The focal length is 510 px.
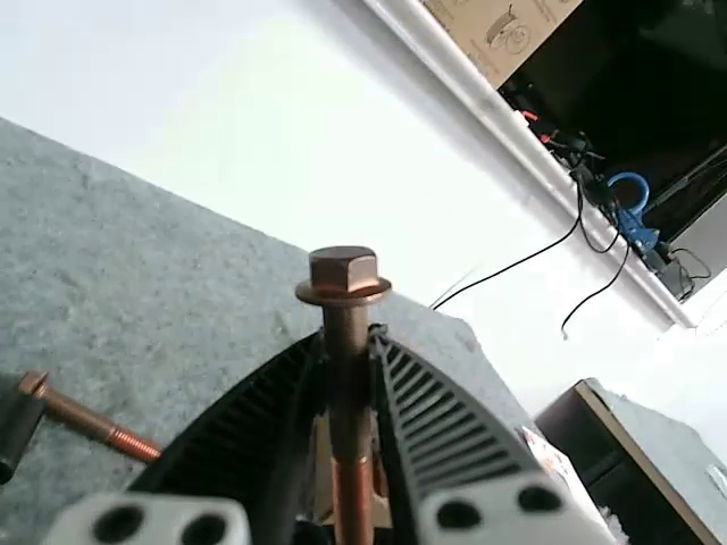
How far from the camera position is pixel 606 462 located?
116.0 centimetres

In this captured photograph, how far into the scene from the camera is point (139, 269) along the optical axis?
36.4 cm

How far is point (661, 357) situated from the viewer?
1353 mm

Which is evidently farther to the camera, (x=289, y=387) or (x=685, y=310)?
(x=685, y=310)

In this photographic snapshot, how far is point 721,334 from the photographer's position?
135.5 cm

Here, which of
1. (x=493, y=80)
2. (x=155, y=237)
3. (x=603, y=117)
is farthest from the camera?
(x=603, y=117)

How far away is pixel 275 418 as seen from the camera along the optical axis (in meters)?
0.10

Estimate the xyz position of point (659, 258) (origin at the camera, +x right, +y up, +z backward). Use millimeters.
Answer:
(559, 26, -972)

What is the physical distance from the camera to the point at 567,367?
1190 millimetres

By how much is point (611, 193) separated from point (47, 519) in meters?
0.80

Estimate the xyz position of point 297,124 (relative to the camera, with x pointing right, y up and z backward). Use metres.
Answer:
(-0.065, 0.145, -0.503)

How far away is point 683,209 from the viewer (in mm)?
1022

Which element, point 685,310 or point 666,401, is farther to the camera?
point 666,401

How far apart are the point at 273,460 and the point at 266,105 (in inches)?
17.20

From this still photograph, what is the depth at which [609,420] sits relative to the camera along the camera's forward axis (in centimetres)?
115.6

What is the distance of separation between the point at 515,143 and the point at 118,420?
1.690 feet

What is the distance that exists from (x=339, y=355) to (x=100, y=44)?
385mm
